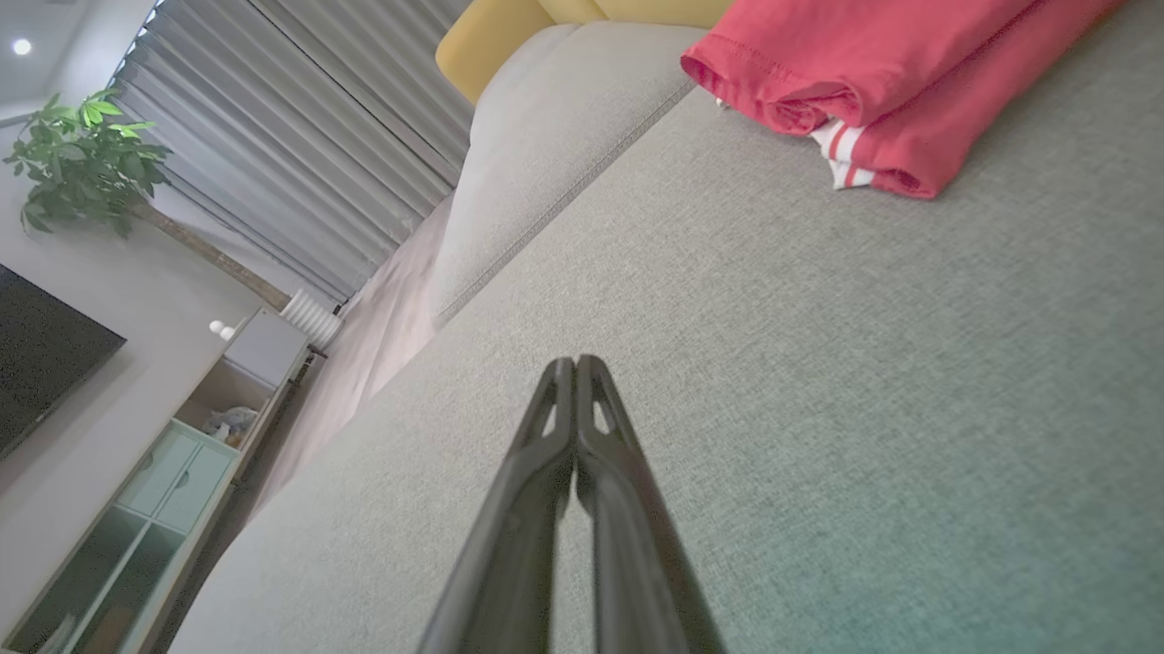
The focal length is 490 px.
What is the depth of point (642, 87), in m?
0.588
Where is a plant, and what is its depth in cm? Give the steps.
Location: (79, 164)
Opposite edges: (83, 222), (89, 95)
Size in pixels = √((89 − 83)² + (222 − 95)²) = 127 px
Real size ≈ 72.1 cm
Depth = focal length × real size / size in pixels = 490 × 72.1 / 127 = 278.2 cm
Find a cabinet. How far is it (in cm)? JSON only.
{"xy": [160, 474], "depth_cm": 193.7}
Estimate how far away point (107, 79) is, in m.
3.100
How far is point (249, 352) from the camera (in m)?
2.653
